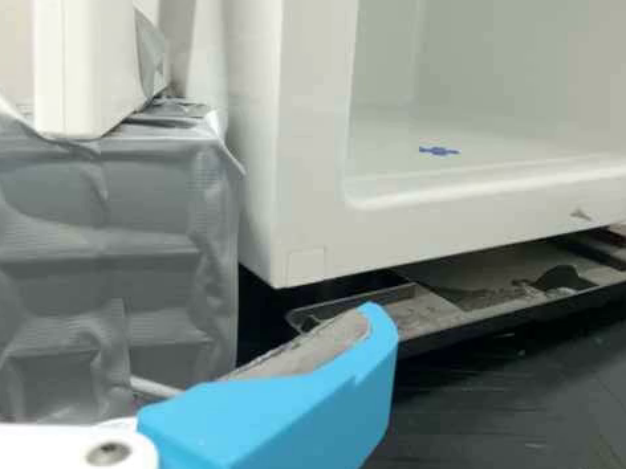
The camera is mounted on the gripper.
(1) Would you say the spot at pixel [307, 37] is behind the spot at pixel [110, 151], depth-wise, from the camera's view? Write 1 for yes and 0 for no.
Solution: 1
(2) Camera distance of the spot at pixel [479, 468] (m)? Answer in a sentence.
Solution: From the viewpoint of this photo, the spot at pixel [479, 468] is 0.215 meters away.
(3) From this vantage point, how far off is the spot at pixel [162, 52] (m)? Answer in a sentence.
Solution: Relative to the camera, the spot at pixel [162, 52] sits at a depth of 0.257 meters.
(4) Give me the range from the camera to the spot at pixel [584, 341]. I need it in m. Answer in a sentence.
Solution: The distance between the lens and the spot at pixel [584, 341] is 0.304 meters.
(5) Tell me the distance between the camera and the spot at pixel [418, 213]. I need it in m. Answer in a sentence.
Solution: Measured from the camera, the spot at pixel [418, 213] is 0.273 meters away.
